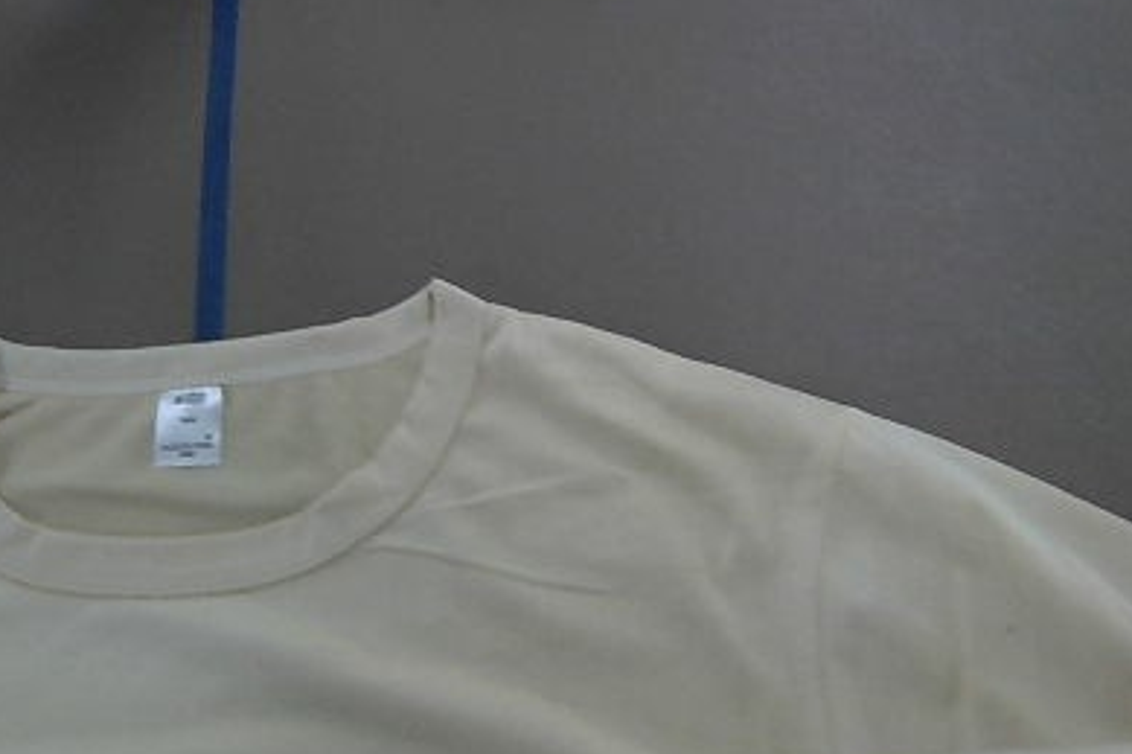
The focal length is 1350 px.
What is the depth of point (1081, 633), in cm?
35.7
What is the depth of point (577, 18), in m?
0.483
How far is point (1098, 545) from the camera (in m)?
0.367
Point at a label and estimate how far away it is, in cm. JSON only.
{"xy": [187, 426], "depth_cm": 42.7}
